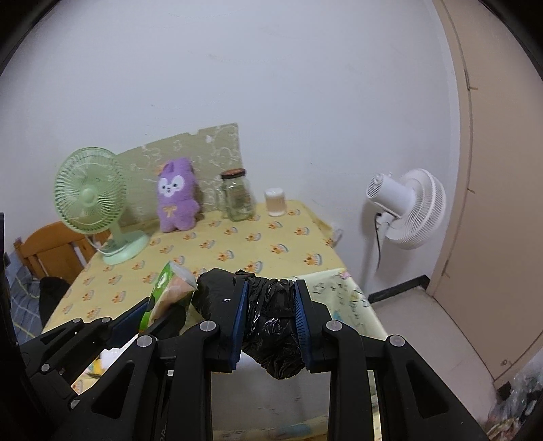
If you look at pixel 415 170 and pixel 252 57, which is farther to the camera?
pixel 415 170

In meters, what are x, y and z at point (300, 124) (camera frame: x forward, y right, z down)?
(0.604, 0.098, -0.350)

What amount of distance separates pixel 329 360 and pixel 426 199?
651 millimetres

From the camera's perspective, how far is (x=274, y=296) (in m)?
0.112

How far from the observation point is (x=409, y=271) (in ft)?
3.371

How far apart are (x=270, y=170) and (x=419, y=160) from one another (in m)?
0.661

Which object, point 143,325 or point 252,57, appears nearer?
point 143,325

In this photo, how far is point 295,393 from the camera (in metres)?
0.177

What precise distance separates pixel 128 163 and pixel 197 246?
0.415m

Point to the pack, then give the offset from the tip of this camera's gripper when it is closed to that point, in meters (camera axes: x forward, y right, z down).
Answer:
(169, 285), offset (-0.007, -0.066, -0.003)

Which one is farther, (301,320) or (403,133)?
(403,133)

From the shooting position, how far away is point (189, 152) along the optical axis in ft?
1.961

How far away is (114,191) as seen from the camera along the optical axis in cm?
39.4

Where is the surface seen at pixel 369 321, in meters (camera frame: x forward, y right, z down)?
(0.161, 0.089, 0.078)

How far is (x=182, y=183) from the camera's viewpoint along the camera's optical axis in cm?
56.1

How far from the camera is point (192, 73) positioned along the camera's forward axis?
47.5cm

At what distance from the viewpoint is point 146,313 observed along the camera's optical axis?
119 mm

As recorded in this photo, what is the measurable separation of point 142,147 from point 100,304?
49.8 cm
